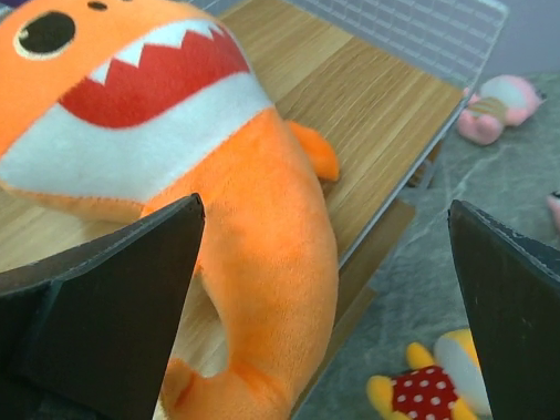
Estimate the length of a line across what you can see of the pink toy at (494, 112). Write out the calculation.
Real span ≈ 16.0 cm
Opposite edges: (470, 140), (525, 79)
Span in pixels = sqrt((525 - 470)^2 + (140 - 79)^2) = 82 px
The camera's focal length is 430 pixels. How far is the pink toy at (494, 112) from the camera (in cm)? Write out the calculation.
Distance from the camera = focal length * real span / span in pixels = 430 * 16.0 / 82 = 83.9 cm
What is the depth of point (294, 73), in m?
0.300
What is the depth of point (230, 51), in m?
0.192
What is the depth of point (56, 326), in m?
0.074
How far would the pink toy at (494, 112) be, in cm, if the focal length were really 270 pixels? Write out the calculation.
Distance from the camera = focal length * real span / span in pixels = 270 * 16.0 / 82 = 52.7 cm
